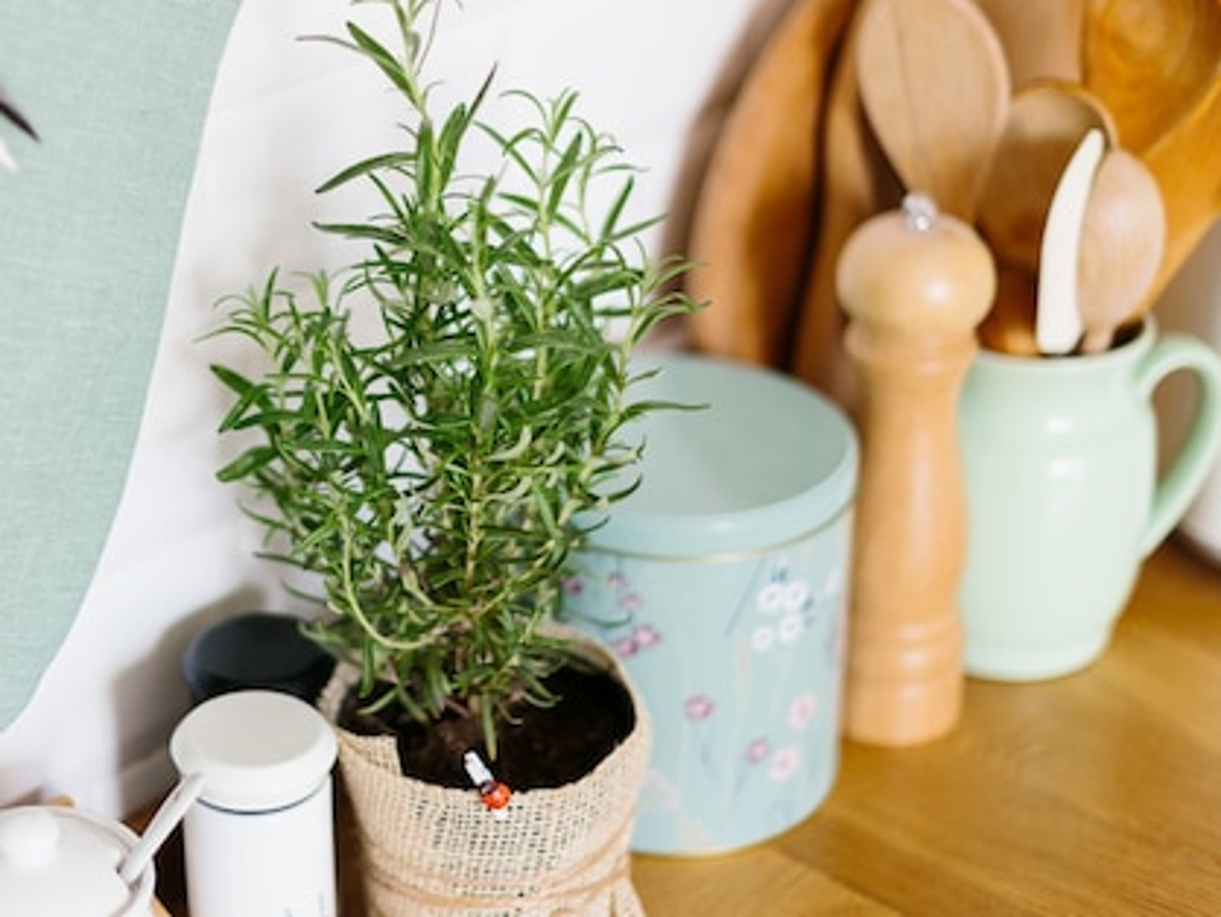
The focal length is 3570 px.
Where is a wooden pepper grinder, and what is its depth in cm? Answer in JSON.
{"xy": [906, 462], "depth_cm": 139.1}
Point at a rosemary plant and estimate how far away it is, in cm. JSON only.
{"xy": [454, 389], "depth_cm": 122.0}
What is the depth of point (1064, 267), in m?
1.381
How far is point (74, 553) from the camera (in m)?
1.191
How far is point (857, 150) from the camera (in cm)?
147.0
